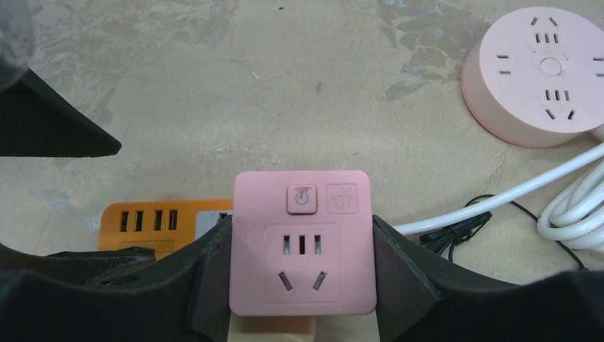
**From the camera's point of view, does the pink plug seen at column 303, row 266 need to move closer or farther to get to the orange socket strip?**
farther

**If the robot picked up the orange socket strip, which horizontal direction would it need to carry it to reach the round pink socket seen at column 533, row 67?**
right

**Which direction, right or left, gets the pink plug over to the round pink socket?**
right

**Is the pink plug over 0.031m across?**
Yes.

